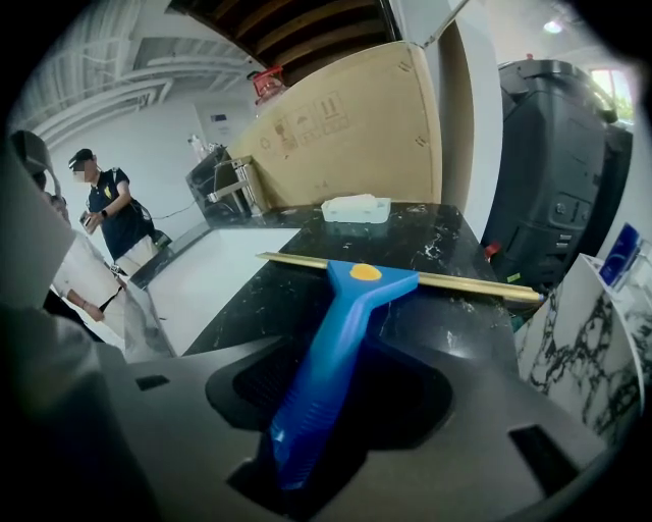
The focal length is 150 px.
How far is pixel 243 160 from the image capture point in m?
0.348

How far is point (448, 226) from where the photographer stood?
0.651 ft

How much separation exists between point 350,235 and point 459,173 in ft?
1.723

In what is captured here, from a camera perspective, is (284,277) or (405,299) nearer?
(405,299)

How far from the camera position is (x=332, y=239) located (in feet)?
0.801

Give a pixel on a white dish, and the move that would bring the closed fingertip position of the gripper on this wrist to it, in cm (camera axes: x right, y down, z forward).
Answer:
(356, 209), offset (5.8, -14.1, 14.9)

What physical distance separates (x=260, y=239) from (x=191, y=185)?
1082 millimetres

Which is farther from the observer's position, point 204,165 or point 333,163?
point 204,165

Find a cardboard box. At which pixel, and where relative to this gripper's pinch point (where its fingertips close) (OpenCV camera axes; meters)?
(346, 134), offset (0.044, -0.287, 0.130)

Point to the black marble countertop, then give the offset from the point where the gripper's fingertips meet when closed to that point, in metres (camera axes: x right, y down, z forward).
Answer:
(438, 240), offset (0.158, -0.081, 0.074)

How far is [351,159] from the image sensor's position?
27.2cm

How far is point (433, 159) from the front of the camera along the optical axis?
21.1cm

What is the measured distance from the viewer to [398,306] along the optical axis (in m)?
0.122

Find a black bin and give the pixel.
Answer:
(560, 174)

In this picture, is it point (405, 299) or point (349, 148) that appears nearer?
point (405, 299)

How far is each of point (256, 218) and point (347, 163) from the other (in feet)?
1.016

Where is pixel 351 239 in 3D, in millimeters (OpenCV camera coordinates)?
(39, -33, 231)

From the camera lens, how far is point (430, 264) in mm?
153

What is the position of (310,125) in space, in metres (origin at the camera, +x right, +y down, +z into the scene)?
(-0.033, -0.266, 0.246)

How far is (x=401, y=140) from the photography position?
208mm

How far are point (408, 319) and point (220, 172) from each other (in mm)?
687
